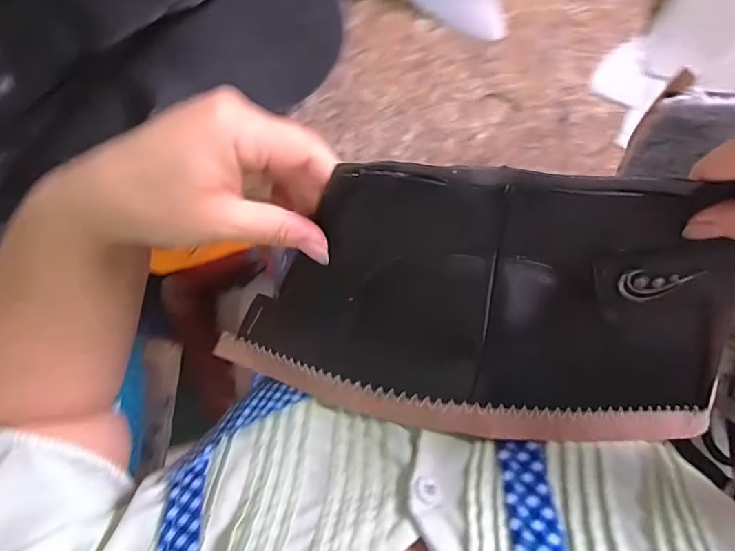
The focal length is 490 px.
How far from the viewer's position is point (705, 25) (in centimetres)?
36.3

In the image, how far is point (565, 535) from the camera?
20.5cm

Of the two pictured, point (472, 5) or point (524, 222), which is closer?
point (524, 222)

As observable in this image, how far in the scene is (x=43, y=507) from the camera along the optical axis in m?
0.235

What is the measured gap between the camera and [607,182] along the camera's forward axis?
0.660 ft

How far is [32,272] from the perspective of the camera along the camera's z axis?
24.3 centimetres

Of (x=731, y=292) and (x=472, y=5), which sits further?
(x=472, y=5)

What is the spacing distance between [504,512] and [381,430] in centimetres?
6.9

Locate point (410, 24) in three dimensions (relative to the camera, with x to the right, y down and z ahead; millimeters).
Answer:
(37, -212, 411)

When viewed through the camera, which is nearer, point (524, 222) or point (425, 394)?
point (524, 222)

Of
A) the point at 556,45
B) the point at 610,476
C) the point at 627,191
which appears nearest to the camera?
the point at 627,191

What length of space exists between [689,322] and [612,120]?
0.700 feet

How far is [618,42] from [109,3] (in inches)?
15.25

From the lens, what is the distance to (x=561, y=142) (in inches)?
15.64

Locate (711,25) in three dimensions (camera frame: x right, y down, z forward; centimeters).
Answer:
(26.0, -18.8, 36.2)

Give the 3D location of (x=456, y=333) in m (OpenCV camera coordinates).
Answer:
(0.042, 0.028, 0.230)

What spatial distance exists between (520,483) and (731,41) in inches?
14.25

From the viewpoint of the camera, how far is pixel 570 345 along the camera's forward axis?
22.8 cm

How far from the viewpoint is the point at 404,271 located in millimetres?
235

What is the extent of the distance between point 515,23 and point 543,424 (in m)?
0.324

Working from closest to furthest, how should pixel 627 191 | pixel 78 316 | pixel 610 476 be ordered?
pixel 627 191, pixel 610 476, pixel 78 316

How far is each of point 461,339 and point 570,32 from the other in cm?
30.5

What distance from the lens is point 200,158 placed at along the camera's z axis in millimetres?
205
